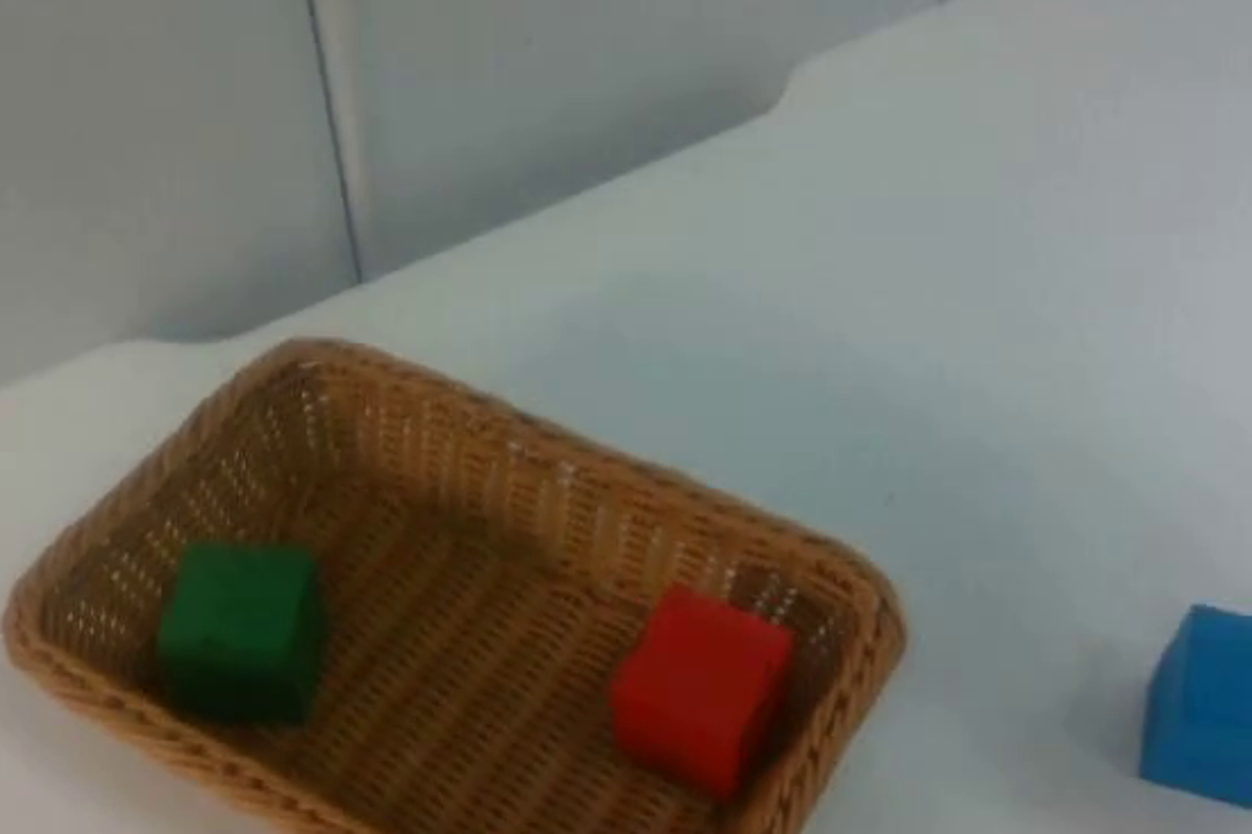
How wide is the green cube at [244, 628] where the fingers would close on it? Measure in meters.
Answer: about 0.06 meters
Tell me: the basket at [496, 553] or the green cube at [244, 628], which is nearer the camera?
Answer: the green cube
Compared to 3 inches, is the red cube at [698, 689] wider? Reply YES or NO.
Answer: NO
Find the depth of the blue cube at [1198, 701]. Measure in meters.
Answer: about 0.49 meters
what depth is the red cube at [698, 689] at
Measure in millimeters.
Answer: about 478 millimeters
